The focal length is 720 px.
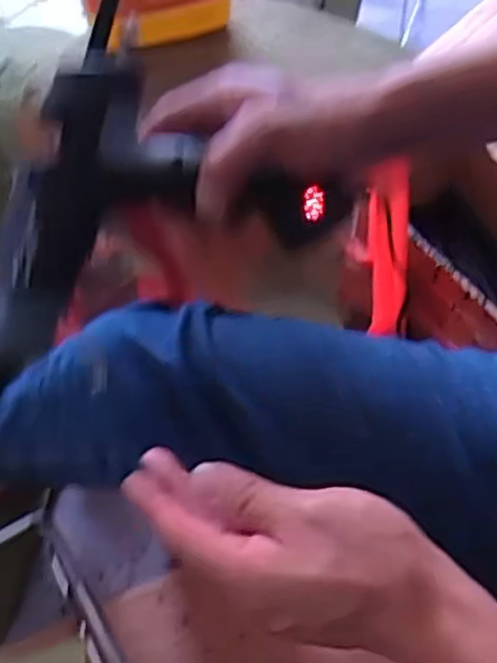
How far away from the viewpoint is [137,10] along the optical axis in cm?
65.1

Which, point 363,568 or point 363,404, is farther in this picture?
point 363,404

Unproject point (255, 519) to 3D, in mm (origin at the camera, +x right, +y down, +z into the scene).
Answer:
(3, 84, 341)

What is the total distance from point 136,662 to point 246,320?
461mm

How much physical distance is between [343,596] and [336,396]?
17.9 cm

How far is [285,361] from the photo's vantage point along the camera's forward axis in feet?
1.61

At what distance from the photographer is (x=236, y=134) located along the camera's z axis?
0.38 meters

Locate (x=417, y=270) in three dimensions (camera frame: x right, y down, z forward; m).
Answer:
(0.199, -0.074, 0.848)

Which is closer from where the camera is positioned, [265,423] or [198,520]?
[198,520]

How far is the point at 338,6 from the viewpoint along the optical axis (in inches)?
46.99

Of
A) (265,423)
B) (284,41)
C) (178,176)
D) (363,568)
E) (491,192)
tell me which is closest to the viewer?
(363,568)

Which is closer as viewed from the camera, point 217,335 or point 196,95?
point 196,95

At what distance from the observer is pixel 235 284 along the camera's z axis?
0.63 meters

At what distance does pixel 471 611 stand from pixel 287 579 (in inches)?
3.07

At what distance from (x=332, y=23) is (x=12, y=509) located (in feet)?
2.21

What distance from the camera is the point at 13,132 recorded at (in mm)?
653

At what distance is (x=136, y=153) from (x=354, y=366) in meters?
0.20

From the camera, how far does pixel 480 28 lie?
1369 millimetres

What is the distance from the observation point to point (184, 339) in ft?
1.64

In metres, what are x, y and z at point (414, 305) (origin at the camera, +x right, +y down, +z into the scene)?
(0.198, -0.033, 0.861)

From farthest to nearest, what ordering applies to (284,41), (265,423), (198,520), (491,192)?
(491,192) → (284,41) → (265,423) → (198,520)

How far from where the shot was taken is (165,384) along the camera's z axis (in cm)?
47.8

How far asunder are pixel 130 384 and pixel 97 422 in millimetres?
57
